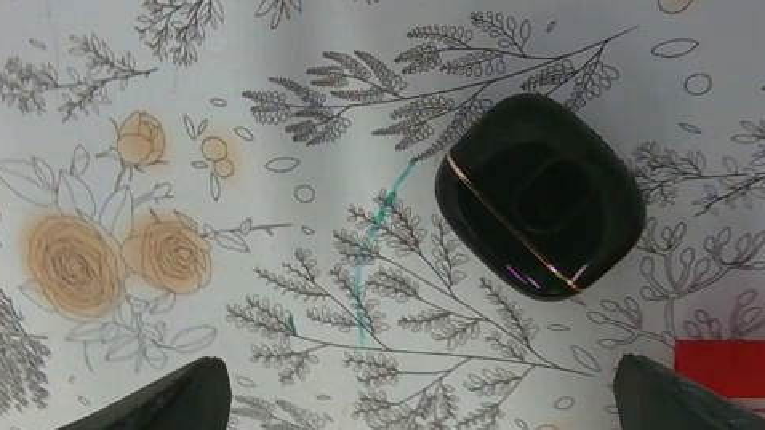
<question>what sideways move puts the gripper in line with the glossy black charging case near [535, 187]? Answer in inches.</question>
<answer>1.1 in to the right.</answer>
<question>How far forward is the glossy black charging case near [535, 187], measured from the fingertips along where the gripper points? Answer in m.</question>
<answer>~0.051 m.</answer>
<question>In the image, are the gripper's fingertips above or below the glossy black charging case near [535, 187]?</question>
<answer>Below.</answer>
